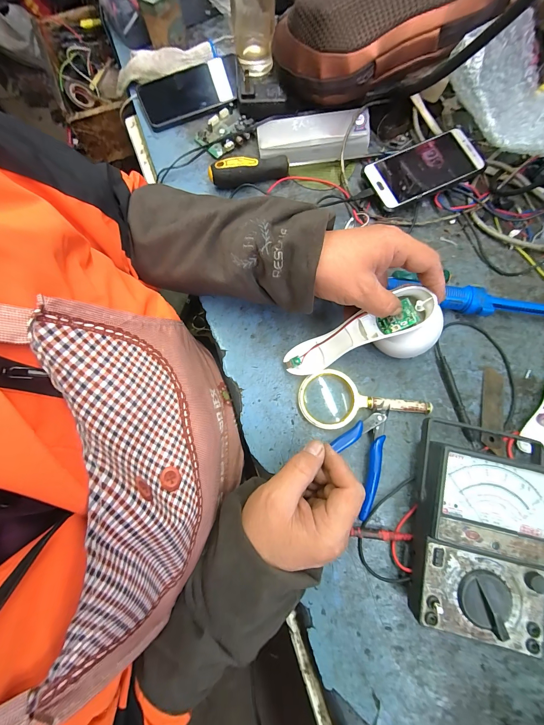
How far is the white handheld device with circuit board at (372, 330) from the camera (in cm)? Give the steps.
Endpoints: (292, 375), (433, 294)
True size ≈ 18.0 cm
Size in the image = √((433 − 292)² + (375 − 294)²) = 163 px
Focal length ≈ 280 px
Distance from the camera = focal length × true size / size in the image = 280 × 18.0 / 163 = 30.9 cm
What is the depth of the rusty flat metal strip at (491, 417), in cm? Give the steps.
Endpoints: (491, 367), (493, 452)
True size ≈ 9.9 cm
Size in the image = √((493 − 491)² + (452 − 367)²) = 85 px
Distance from the camera = focal length × true size / size in the image = 280 × 9.9 / 85 = 32.6 cm
